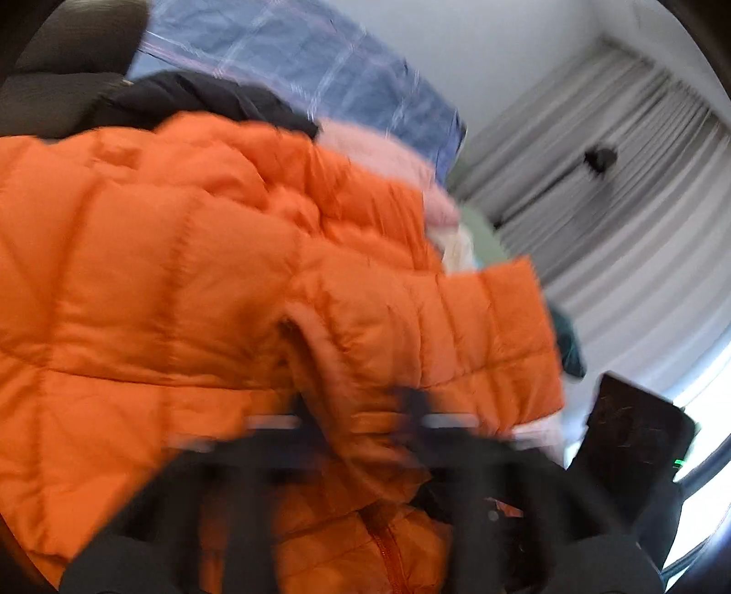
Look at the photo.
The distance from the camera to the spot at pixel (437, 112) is ninety-six centimetres.
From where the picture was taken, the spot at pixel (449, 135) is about one hundred three centimetres away.
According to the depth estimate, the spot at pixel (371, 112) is eighty-one centimetres from the camera.
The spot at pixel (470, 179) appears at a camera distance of one hundred thirty-seven centimetres.
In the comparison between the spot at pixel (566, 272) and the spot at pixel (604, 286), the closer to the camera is the spot at pixel (604, 286).
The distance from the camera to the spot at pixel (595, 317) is eighty-five centimetres.
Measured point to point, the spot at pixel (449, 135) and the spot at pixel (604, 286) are ninety-two centimetres apart.
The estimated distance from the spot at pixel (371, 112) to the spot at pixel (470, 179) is seventy-eight centimetres.
